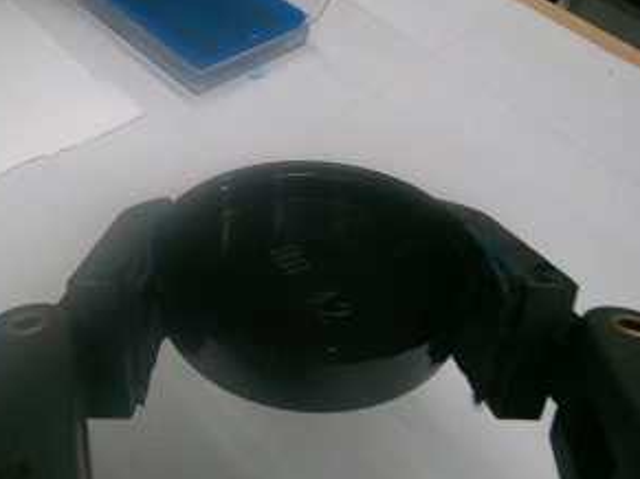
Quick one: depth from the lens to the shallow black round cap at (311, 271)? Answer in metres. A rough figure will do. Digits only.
0.10

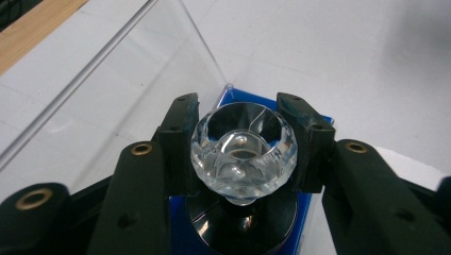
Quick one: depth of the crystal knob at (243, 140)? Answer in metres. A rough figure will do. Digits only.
0.10

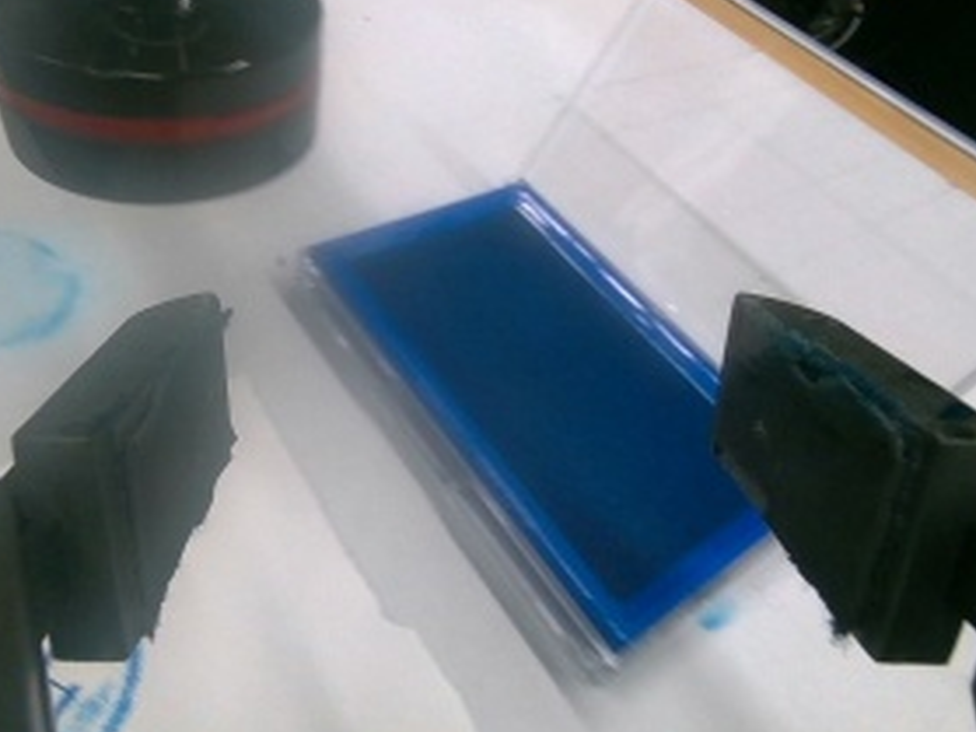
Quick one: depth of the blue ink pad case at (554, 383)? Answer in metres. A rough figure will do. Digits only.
0.20

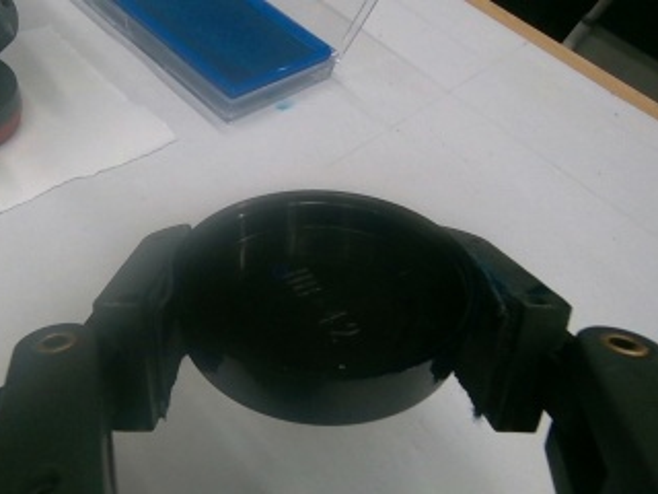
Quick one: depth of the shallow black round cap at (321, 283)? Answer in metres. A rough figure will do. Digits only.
0.10

